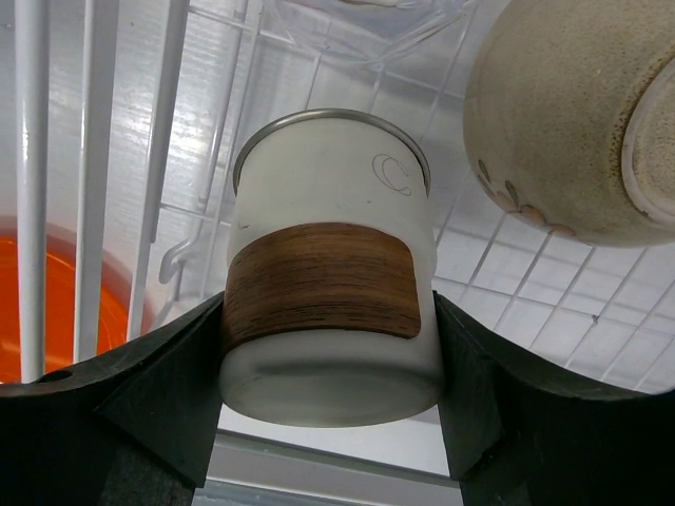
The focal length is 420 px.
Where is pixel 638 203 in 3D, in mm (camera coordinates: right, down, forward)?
(91, -15, 127)

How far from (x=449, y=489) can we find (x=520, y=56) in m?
0.354

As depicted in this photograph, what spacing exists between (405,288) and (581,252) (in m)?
0.194

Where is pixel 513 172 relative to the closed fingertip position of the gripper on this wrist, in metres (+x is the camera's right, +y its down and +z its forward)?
(0.066, -0.047, 0.002)

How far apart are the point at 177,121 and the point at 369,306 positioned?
167 mm

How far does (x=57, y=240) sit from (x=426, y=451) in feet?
1.011

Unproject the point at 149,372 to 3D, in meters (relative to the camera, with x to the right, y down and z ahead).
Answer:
(-0.040, 0.025, 0.084)

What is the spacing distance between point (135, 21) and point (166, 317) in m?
0.172

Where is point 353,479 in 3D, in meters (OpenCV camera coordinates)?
(0.007, 0.193, 0.348)

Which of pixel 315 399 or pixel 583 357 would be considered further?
pixel 583 357

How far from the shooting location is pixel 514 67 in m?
0.140

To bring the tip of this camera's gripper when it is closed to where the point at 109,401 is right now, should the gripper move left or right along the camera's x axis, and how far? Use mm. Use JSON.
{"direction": "left", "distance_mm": 35}

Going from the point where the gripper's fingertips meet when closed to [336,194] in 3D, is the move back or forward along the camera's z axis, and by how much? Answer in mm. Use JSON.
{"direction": "back", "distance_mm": 25}

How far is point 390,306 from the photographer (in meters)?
0.107

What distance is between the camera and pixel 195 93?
0.210 m

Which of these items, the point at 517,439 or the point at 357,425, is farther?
the point at 357,425

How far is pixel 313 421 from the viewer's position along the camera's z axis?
0.128 metres

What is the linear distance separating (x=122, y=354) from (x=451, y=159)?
0.623 ft

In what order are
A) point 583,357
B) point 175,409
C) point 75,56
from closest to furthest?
point 175,409
point 75,56
point 583,357

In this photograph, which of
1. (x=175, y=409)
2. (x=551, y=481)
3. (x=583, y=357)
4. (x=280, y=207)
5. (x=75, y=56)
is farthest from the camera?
(x=583, y=357)

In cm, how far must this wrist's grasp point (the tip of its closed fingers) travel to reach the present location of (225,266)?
12.7

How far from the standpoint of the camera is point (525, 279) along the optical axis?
0.265m

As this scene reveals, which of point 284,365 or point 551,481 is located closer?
point 551,481

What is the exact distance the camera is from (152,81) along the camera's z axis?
0.679 ft

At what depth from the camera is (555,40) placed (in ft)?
0.417

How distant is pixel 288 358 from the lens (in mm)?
99

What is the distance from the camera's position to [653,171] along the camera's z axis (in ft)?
0.406
